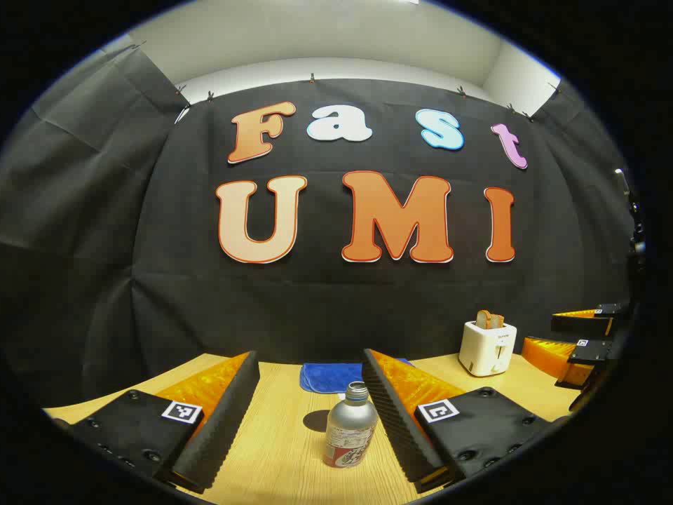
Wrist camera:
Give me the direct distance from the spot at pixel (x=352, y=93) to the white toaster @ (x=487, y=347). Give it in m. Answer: ~1.078 m
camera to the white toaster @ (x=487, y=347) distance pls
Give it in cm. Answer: ~44.7 cm
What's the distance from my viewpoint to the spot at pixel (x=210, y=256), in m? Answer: ~0.605 m
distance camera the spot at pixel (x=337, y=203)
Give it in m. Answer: ~0.635 m
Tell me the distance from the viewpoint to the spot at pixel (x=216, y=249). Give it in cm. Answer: ~61.0 cm
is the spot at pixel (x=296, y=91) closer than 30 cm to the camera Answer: No
